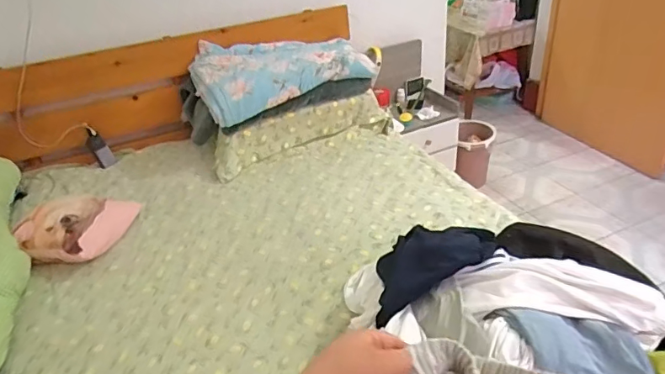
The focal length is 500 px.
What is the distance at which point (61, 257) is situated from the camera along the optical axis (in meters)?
1.25

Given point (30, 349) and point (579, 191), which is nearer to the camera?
point (30, 349)

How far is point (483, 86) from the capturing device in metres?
2.82

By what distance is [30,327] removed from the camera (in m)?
1.13

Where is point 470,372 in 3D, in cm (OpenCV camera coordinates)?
(12.0, 16.2, 43.4)

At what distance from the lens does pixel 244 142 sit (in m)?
1.64

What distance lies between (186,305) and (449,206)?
2.491ft

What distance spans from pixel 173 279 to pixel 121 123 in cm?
87.1

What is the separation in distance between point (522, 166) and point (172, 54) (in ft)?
5.44

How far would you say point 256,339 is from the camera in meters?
1.06

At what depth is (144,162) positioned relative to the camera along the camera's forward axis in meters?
1.72

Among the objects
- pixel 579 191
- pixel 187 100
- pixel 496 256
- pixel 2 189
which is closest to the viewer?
pixel 496 256

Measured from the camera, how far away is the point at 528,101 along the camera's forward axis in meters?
2.75

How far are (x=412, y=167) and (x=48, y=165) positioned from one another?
4.278 ft

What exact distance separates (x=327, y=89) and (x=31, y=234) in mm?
981

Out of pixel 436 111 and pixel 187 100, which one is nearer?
pixel 187 100

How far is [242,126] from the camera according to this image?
63.81 inches

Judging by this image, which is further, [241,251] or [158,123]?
[158,123]

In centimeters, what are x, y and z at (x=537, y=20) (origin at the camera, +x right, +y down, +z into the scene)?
(104.5, -85.1, 255.9)

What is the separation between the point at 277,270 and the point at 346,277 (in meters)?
0.18

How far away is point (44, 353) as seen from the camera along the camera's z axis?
1.04 metres

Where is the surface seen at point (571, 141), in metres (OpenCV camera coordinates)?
(1.238, -0.235, 2.594)

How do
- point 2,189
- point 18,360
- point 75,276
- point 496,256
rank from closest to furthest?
point 496,256, point 18,360, point 75,276, point 2,189
